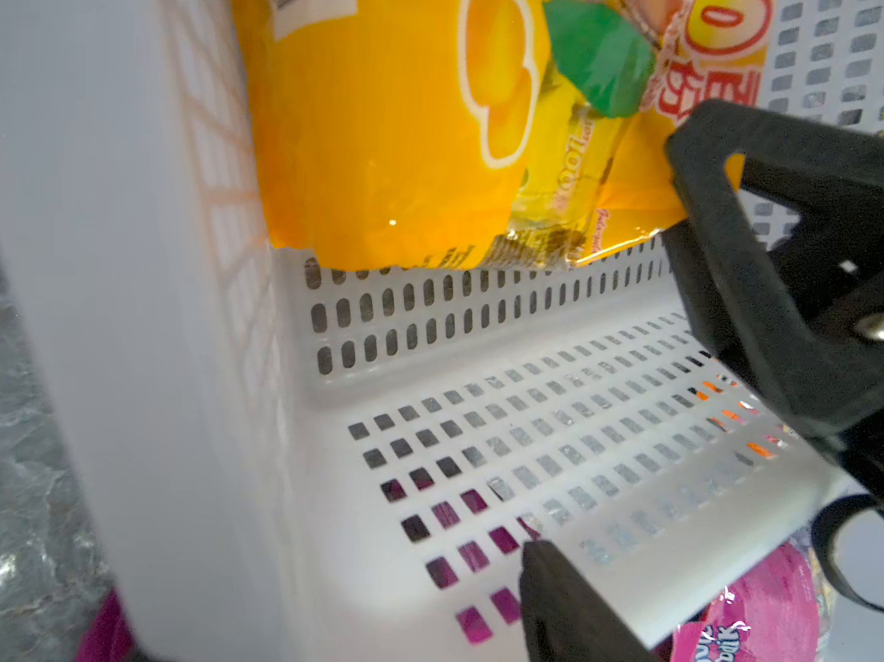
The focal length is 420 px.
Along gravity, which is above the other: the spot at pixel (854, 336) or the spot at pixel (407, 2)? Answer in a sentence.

Of the spot at pixel (854, 336) and the spot at pixel (407, 2), the spot at pixel (854, 336) is higher.

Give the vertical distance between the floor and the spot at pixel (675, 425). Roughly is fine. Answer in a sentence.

The spot at pixel (675, 425) is 6 cm above the floor.

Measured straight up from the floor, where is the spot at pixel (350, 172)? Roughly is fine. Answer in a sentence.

The spot at pixel (350, 172) is 6 cm above the floor.

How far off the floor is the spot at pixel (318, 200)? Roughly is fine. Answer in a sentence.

Measured up from the floor, the spot at pixel (318, 200) is at 5 cm.

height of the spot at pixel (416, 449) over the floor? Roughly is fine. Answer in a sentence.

Relative to the floor, the height of the spot at pixel (416, 449) is 3 cm.

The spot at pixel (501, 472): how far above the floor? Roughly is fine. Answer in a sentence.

Measured up from the floor, the spot at pixel (501, 472) is at 5 cm.

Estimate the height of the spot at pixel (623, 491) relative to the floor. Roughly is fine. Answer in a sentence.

Measured up from the floor, the spot at pixel (623, 491) is at 7 cm.

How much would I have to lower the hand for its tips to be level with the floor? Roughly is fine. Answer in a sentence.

The fingertips are 8 cm off the floor.

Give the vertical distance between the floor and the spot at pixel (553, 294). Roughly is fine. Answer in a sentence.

Relative to the floor, the height of the spot at pixel (553, 294) is 0 cm.

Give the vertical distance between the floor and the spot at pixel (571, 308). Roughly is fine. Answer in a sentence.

The spot at pixel (571, 308) is 0 cm above the floor.

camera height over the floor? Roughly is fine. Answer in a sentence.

The camera is 15 cm above the floor.

